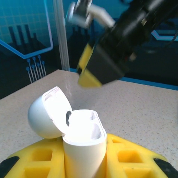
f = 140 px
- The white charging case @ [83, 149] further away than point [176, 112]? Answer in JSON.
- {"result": false}
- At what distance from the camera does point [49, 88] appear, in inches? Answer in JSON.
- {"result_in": 28.3}
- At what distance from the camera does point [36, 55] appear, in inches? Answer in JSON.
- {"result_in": 30.5}
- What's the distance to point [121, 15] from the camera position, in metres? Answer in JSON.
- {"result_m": 0.233}
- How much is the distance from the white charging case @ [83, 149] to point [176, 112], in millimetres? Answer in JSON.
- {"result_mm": 549}
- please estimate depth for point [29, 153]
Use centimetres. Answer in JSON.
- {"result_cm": 6.4}
